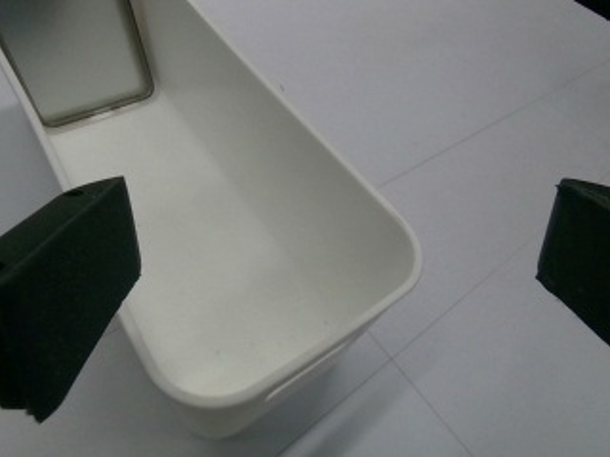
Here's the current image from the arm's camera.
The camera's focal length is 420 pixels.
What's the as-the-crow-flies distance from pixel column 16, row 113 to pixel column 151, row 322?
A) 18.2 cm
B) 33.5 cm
A
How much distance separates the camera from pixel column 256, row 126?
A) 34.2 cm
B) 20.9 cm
B
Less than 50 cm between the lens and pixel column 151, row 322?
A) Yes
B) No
A
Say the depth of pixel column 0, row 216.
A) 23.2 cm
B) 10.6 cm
A
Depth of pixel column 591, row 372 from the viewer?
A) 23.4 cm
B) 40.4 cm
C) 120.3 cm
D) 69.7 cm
A
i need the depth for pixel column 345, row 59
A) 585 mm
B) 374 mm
B
